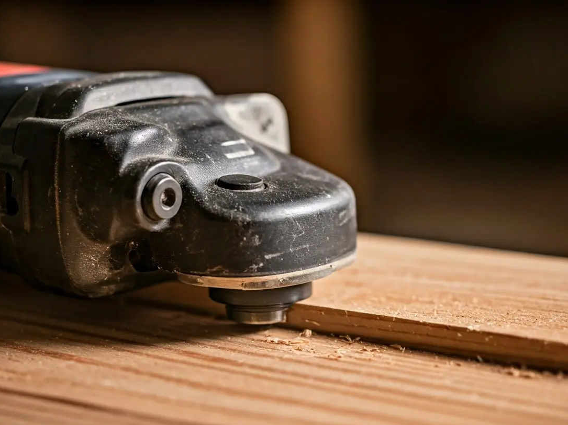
<question>i need the depth for the tool head at (166, 193)
Use centimeters.</question>
<answer>approx. 31.2 centimeters</answer>
<question>Is the gap between the camera and the screw head at (161, 196) smaller than 10 centimeters? True or false?</question>
<answer>false</answer>
<question>If you stretched a string from the recessed button at (240, 182) straight to pixel (87, 337), how long would it be, in centimeters?</question>
<answer>approx. 6.1 centimeters</answer>
